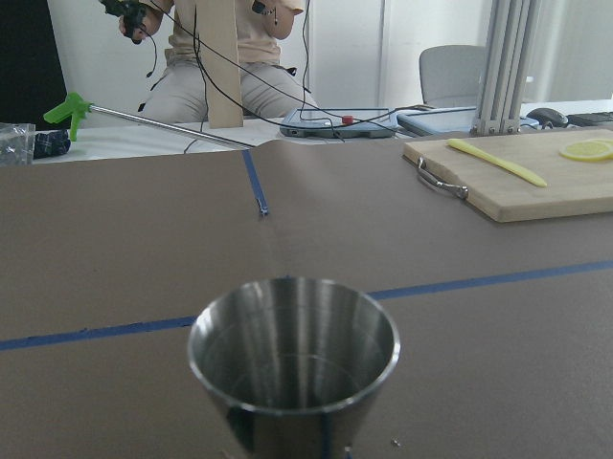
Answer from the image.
<question>At what distance from the camera does the spot at (176, 325) appear?</question>
<answer>0.290 meters</answer>
<question>For the spot at (89, 210) and the spot at (392, 127), which is farther from the camera?</question>
<answer>the spot at (392, 127)</answer>
<question>Estimate depth: the spot at (212, 125).</question>
<answer>1.223 meters</answer>
<question>which is deeper the spot at (264, 226) or the spot at (59, 133)</question>
<answer>the spot at (59, 133)</answer>
